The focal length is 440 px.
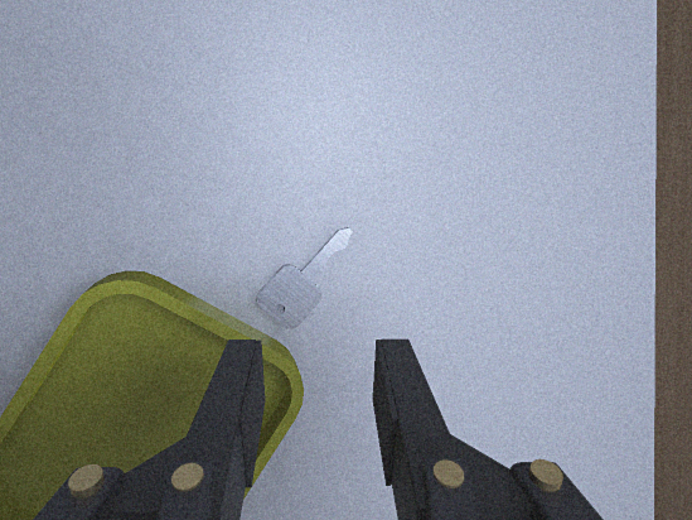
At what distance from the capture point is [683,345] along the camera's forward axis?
1.574 metres

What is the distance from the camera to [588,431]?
213 millimetres

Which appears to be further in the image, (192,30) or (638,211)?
(638,211)

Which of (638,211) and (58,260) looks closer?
(58,260)

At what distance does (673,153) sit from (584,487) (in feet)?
5.098

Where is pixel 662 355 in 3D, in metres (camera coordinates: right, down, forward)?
(1.078, 0.323, 1.555)

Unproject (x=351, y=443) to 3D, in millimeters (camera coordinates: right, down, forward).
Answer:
(2, 73, 179)

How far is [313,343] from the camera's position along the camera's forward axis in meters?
0.166

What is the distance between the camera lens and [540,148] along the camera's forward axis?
0.176 meters

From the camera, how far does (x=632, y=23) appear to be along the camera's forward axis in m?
0.177

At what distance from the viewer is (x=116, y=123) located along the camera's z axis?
0.133 metres

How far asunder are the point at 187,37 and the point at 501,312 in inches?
6.13

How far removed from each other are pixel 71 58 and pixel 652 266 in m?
0.242

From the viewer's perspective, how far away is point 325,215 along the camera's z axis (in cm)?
15.7

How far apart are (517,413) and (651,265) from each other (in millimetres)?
90

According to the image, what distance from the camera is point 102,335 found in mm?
141

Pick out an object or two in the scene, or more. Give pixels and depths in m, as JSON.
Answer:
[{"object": "key", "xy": [299, 284], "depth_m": 0.156}, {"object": "tray", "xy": [110, 400], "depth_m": 0.146}]
